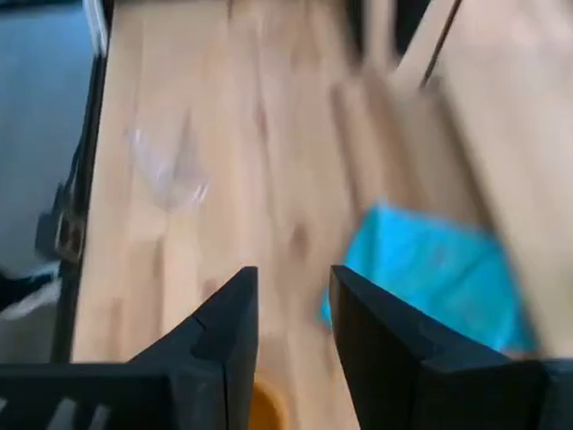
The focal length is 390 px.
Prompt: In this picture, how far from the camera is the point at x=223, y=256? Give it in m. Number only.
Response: 0.445

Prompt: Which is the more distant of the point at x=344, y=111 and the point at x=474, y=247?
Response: point at x=344, y=111

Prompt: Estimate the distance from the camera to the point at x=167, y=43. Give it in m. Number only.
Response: 0.592

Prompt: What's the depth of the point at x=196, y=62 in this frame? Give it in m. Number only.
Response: 0.575

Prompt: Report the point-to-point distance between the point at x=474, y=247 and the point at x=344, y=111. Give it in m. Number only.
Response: 0.238

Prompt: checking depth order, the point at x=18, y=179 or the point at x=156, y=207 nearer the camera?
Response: point at x=156, y=207

